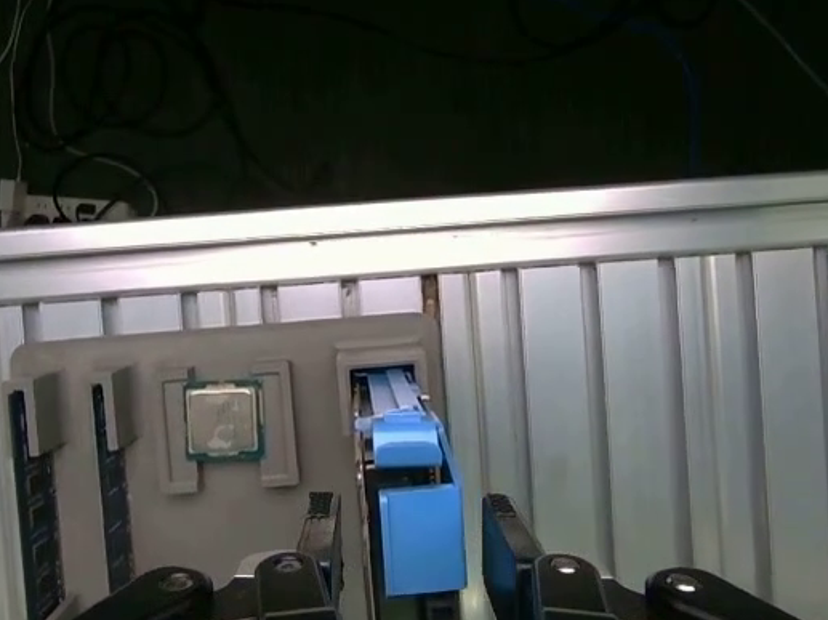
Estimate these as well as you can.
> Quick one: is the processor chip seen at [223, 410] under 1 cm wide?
No.
